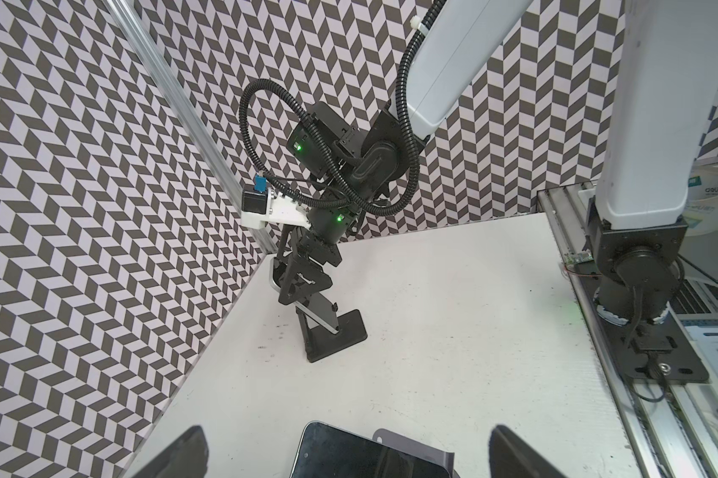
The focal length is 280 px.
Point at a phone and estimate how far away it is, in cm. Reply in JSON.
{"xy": [347, 471], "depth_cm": 25.1}
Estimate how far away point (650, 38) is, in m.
0.195
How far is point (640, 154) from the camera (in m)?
0.235
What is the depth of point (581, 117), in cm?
52.4
